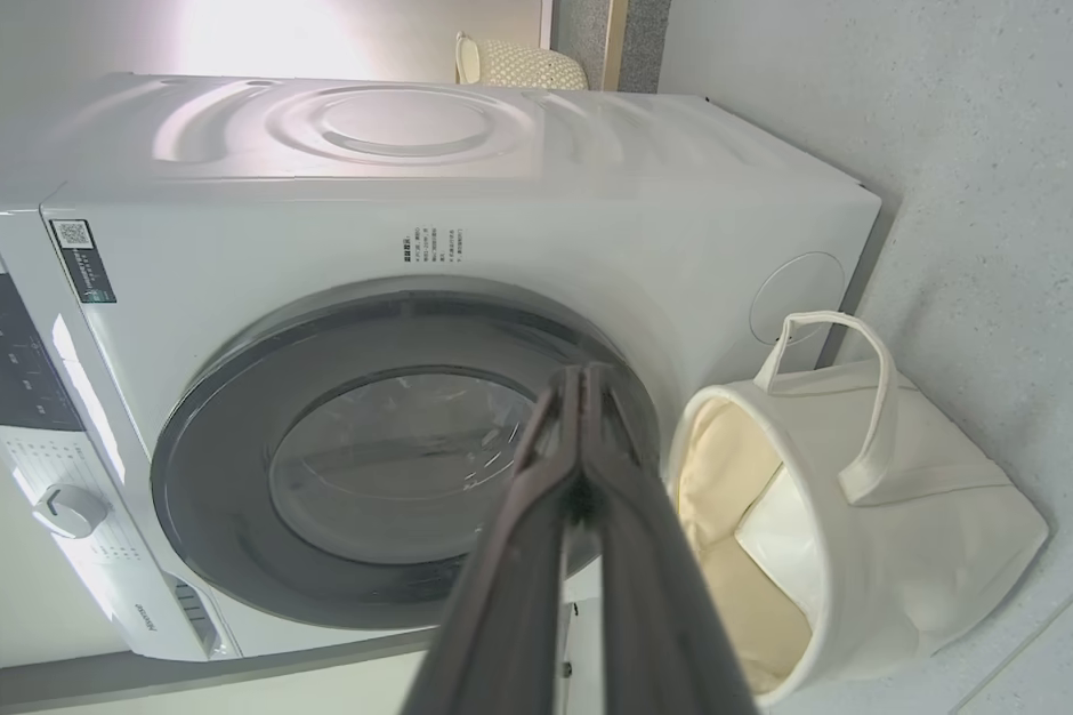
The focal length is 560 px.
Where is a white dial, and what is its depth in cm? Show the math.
Position in the image: (71, 511)
Endpoints: (46, 490), (94, 530)
Span in pixels = √((94 − 46)² + (530 − 490)²) = 62 px
Real span ≈ 5.5 cm
Distance = focal length × real span / span in pixels = 560 × 5.5 / 62 = 49.7 cm
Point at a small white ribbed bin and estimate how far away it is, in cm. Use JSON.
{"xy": [868, 533], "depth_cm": 39.5}
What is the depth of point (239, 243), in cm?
41.8
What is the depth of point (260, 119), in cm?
51.7
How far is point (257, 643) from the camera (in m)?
0.665
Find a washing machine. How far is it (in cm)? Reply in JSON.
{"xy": [259, 282], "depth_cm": 43.9}
